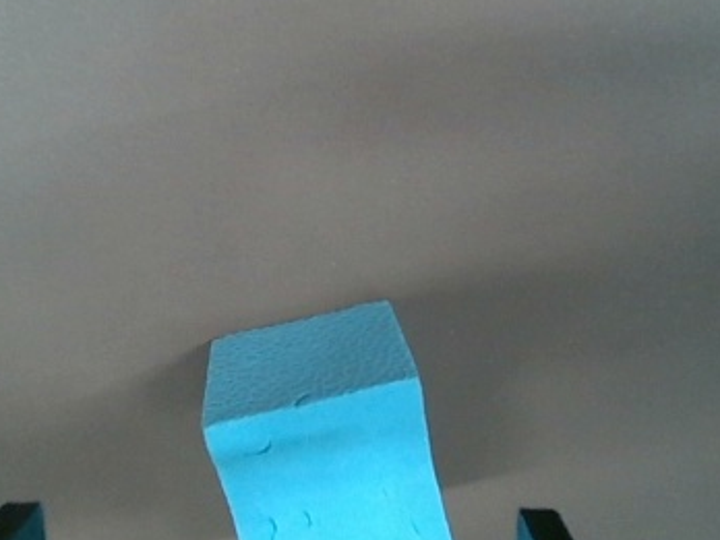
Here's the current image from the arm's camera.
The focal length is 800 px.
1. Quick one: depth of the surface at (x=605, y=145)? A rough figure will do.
about 26 centimeters
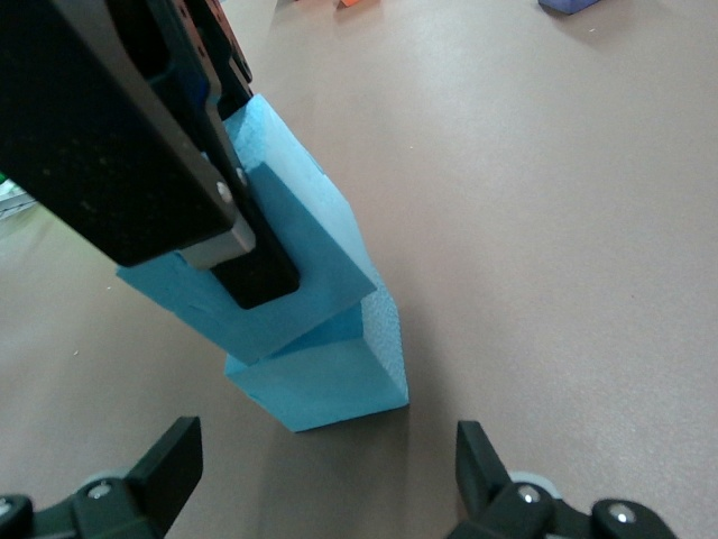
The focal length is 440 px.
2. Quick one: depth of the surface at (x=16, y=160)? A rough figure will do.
about 8 centimeters
